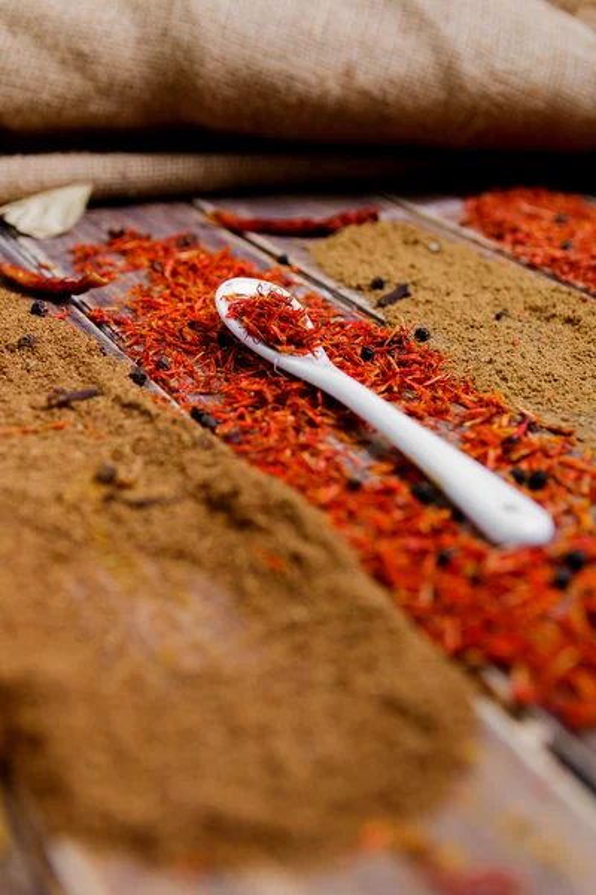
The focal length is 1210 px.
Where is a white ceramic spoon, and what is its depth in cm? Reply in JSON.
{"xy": [409, 436], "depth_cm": 29.9}
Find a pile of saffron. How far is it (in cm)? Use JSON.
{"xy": [274, 321], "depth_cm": 34.1}
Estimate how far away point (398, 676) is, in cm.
25.7
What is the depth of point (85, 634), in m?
0.26
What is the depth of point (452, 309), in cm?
37.6
